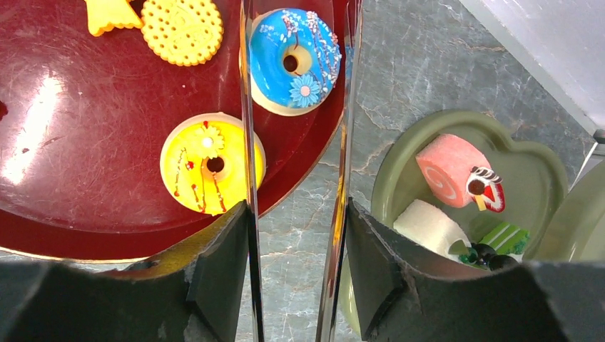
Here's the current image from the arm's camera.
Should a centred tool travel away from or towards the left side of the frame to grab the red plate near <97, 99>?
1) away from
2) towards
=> 2
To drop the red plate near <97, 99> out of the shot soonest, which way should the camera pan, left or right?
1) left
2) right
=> 2
